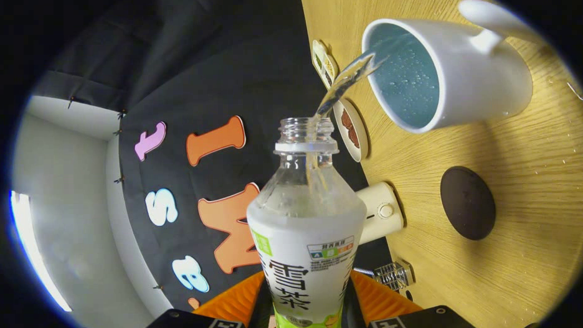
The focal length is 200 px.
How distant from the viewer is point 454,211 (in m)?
0.195

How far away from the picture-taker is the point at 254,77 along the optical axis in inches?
33.55

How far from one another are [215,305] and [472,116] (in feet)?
0.630

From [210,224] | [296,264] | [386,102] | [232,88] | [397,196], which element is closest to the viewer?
[296,264]

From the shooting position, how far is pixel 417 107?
11.0cm

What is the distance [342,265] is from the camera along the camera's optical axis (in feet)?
0.290

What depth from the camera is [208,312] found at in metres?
0.073

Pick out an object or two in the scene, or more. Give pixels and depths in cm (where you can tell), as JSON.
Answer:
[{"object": "wooden bench", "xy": [527, 160]}, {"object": "clear stream", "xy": [346, 82]}, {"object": "bottle", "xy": [306, 248], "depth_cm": 8.0}]

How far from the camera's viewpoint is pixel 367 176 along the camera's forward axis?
606 millimetres

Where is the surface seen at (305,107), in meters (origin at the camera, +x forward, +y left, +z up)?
(0.769, -0.051, 0.252)

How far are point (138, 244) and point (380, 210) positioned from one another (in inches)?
53.09

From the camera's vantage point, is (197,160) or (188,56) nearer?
(197,160)

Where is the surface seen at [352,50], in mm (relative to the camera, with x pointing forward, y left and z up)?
(361, -122, 286)

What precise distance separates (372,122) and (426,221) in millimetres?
270

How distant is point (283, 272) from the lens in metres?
0.088

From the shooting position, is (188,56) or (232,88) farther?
(188,56)

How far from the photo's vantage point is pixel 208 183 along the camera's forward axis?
79.2cm

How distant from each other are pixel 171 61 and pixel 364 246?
5.270ft
